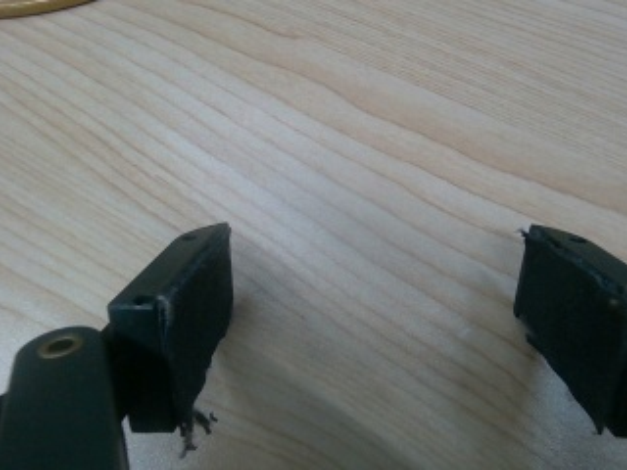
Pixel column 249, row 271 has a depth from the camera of 11.1 cm.
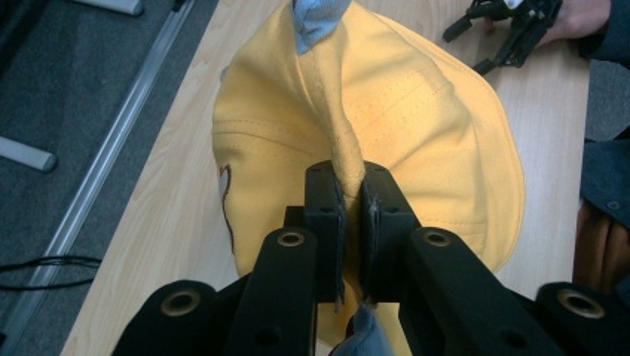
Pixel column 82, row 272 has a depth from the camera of 109.5 cm.
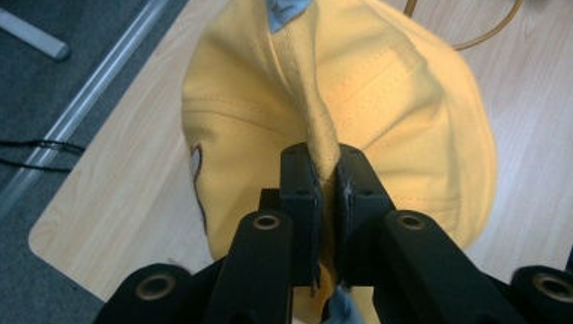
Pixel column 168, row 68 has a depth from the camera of 48.2 cm.
